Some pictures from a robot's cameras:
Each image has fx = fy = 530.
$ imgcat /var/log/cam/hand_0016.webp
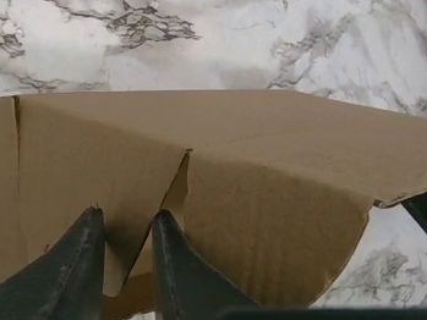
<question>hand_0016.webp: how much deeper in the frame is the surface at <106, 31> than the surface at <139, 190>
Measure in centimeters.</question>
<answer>14</answer>
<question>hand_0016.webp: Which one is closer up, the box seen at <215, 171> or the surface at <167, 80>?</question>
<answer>box seen at <215, 171></answer>
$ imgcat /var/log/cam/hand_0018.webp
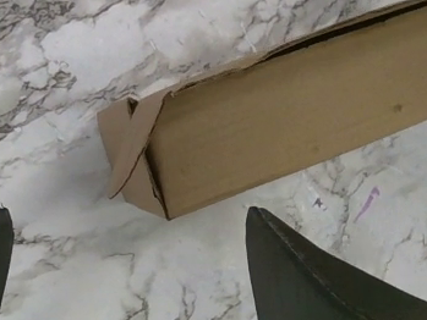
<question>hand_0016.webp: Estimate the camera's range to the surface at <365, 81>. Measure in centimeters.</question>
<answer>48</answer>
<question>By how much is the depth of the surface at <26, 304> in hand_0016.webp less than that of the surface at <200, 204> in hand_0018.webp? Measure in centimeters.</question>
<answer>13</answer>
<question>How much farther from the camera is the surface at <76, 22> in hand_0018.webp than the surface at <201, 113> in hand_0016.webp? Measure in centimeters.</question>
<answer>11</answer>
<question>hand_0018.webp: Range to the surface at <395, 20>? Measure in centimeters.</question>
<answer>24</answer>
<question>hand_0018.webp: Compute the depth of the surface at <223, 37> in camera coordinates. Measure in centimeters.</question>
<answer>32</answer>
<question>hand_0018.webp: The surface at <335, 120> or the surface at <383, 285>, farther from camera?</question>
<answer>surface at <335, 120></answer>
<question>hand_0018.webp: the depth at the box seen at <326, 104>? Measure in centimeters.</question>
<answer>23</answer>
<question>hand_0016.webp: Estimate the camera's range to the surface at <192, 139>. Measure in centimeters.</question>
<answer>14</answer>
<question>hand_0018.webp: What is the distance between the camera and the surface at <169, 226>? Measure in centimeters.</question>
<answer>30</answer>
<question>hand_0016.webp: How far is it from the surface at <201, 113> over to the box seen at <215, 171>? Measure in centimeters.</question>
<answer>6</answer>
